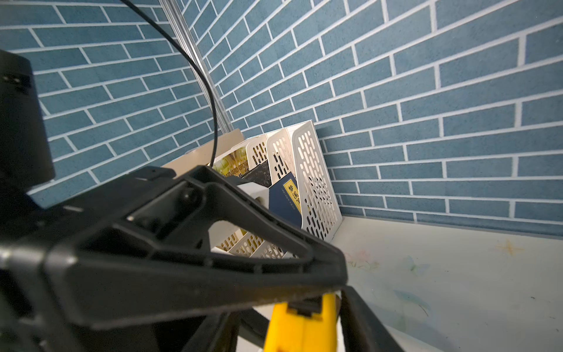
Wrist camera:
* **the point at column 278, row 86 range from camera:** 21.8 inches
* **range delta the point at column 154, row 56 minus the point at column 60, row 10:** 5.5 inches
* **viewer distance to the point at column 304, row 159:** 17.4 inches
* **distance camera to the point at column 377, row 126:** 17.6 inches
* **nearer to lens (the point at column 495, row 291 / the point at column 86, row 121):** The point at column 495, row 291
